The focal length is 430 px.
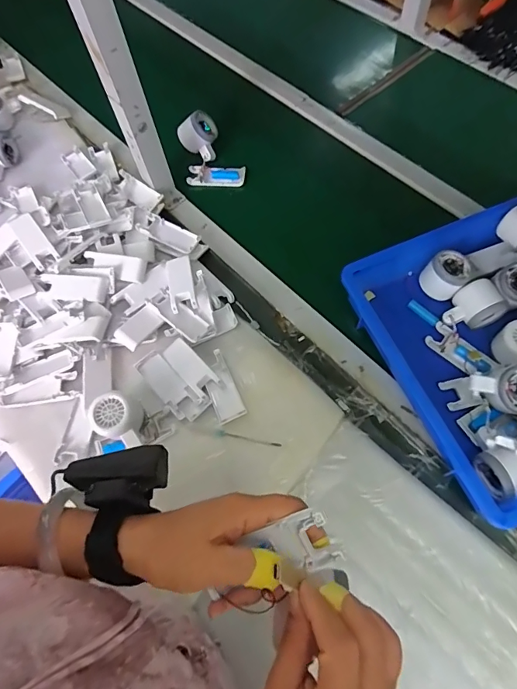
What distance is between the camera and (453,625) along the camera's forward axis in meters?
0.480

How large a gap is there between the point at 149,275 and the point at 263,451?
0.312 m

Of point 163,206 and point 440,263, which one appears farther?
point 163,206

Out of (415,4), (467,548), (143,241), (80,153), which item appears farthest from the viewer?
(415,4)

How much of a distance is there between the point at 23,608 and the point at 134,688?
0.080m

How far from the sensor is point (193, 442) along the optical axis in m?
0.573

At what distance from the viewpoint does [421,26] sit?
0.905 meters

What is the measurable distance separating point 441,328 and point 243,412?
0.995 ft

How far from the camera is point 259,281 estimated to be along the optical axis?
68.0cm

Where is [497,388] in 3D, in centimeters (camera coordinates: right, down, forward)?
(29.2, 5.3, 52.6)

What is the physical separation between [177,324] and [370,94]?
632 millimetres

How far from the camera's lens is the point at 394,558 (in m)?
0.510

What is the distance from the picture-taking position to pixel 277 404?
58.0 centimetres

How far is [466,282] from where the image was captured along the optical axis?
0.602 metres

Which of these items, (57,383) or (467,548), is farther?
(57,383)

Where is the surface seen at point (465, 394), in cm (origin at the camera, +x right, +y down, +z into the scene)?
(27.3, 6.5, 56.9)

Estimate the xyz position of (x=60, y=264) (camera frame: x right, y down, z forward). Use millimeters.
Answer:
(-294, -120, 641)

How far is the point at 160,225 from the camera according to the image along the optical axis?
0.707 metres

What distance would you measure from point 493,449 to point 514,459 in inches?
0.97

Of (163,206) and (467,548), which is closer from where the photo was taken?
(467,548)

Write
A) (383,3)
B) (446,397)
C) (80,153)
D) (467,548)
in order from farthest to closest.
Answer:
(383,3)
(80,153)
(446,397)
(467,548)

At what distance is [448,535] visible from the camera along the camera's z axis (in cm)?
51.2

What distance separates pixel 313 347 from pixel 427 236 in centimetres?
23.0
